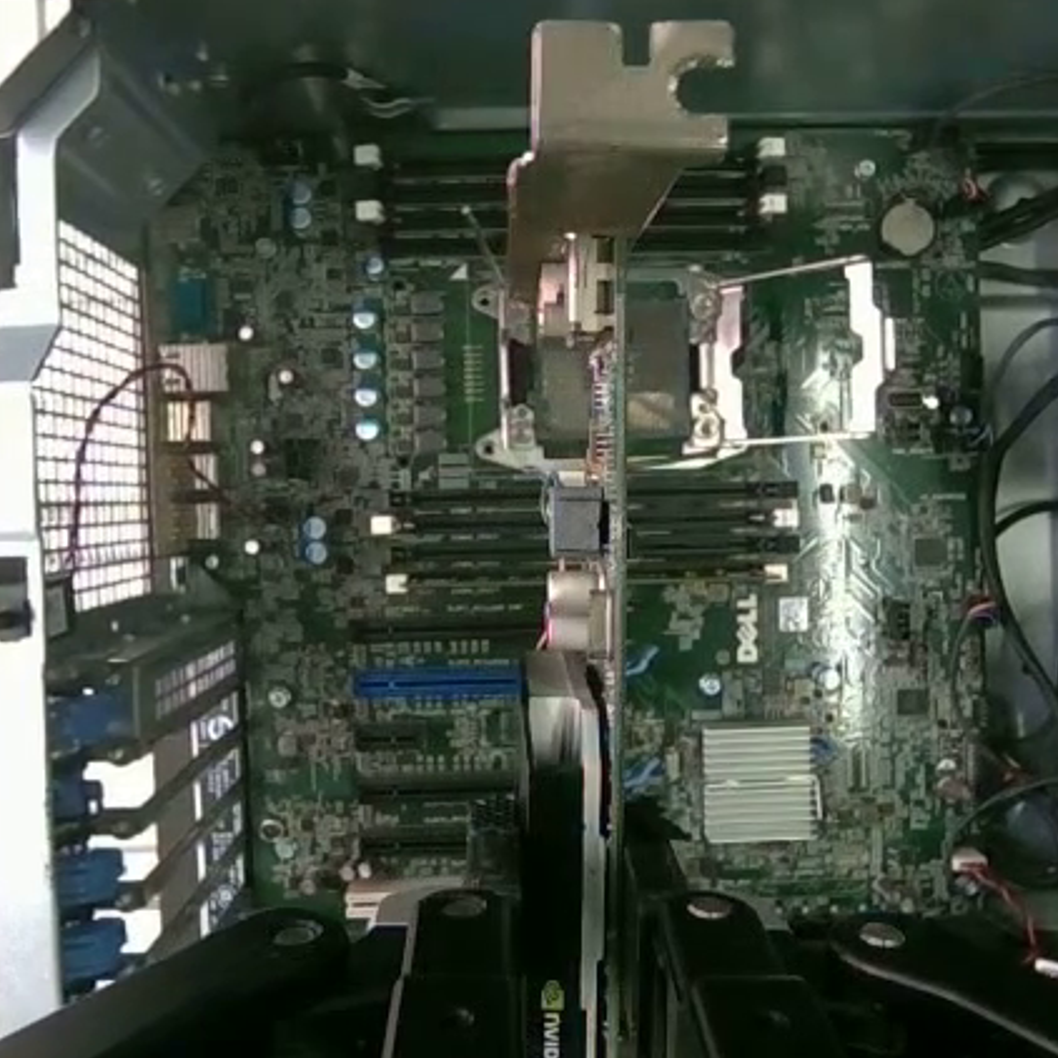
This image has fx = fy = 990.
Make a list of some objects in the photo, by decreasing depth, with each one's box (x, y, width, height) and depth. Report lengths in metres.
green computer motherboard: [150, 130, 828, 785]; 0.378 m
silver heatsink: [702, 725, 115, 120]; 0.376 m

